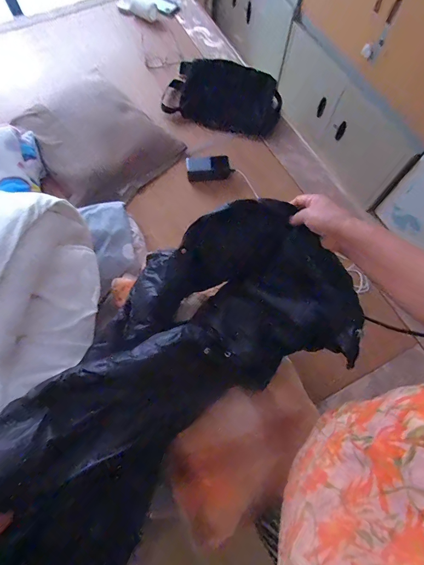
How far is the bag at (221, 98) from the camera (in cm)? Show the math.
Opposite edges: (169, 82), (279, 120)
Physical span ≈ 37.5 cm
Apparent span = √((279 − 169)² + (120 − 82)²) = 116 px
Focal length ≈ 320 px
Depth = focal length × physical span / apparent span = 320 × 37.5 / 116 = 103.4 cm
